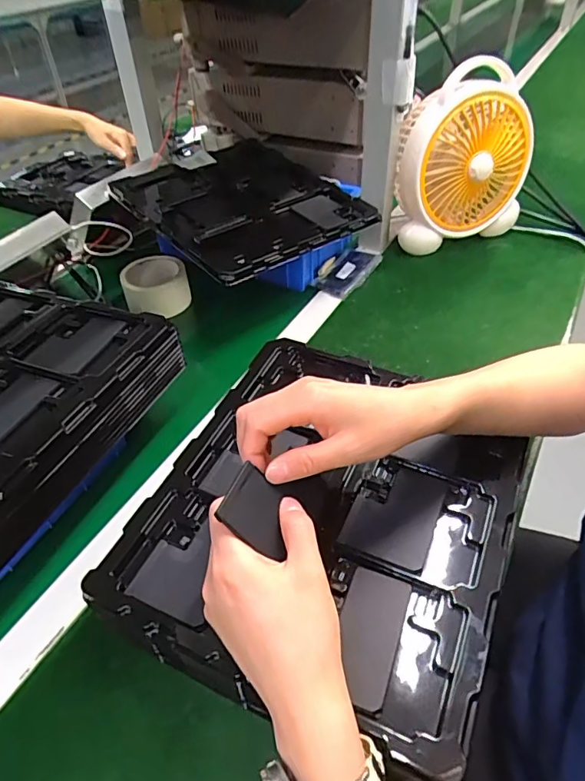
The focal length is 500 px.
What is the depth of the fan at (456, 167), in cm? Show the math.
Edge pixels: (467, 59), (466, 238)
Physical size ≈ 26.9 cm
Size in pixels = √((467 − 466)² + (238 − 59)²) = 179 px
Distance = focal length × physical size ÷ size in pixels = 500 × 26.9 ÷ 179 = 75.1 cm
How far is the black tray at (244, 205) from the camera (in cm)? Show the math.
Edge pixels: (111, 183), (378, 220)
Physical size ≈ 40.2 cm
Size in pixels = √((378 − 111)² + (220 − 183)²) = 270 px
Distance = focal length × physical size ÷ size in pixels = 500 × 40.2 ÷ 270 = 74.4 cm
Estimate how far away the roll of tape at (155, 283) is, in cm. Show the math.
Edge pixels: (121, 286), (189, 286)
Physical size ≈ 10.3 cm
Size in pixels = 189 − 121 = 68 px
Distance = focal length × physical size ÷ size in pixels = 500 × 10.3 ÷ 68 = 75.7 cm
